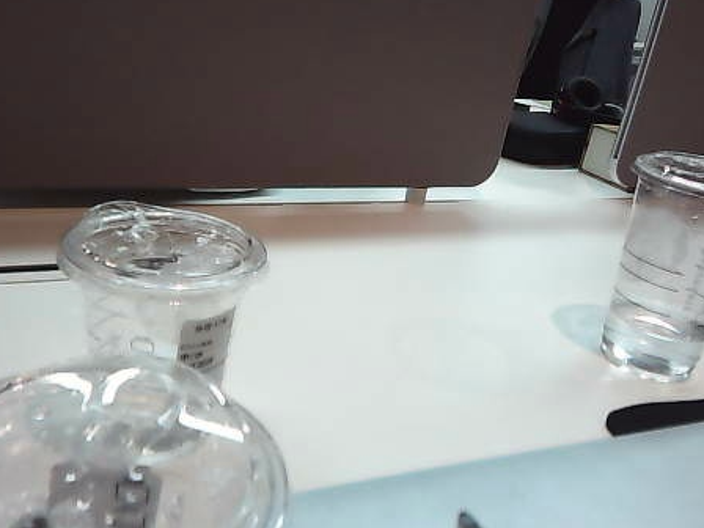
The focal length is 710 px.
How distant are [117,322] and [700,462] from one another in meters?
0.31

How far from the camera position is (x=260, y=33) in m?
0.66

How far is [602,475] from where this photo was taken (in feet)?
1.21

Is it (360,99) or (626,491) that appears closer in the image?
(626,491)

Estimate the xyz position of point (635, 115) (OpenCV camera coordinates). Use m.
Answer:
(0.370, -0.194, 0.952)

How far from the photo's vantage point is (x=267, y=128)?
711 mm

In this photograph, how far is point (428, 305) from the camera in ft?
1.94

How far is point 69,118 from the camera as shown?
61.9cm

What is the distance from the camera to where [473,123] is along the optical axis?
0.83m

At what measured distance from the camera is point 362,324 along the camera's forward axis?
539mm

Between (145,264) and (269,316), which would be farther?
(269,316)

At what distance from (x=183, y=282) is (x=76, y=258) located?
50 mm

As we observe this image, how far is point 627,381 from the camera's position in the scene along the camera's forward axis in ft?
1.71

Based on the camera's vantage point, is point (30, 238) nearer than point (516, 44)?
Yes

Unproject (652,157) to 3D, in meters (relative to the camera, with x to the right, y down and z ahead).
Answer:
(0.213, -0.075, 0.517)

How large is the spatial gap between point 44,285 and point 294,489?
0.28m

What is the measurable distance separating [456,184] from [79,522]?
0.74 metres

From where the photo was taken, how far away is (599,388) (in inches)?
19.84

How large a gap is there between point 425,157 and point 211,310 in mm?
532

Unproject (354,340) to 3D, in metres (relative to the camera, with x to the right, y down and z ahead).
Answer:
(0.002, 0.055, 0.516)

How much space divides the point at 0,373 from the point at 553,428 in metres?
0.33

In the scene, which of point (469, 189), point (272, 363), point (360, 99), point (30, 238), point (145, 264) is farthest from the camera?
point (469, 189)

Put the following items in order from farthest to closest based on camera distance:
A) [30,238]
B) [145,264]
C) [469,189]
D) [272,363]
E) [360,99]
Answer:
[469,189]
[360,99]
[30,238]
[272,363]
[145,264]
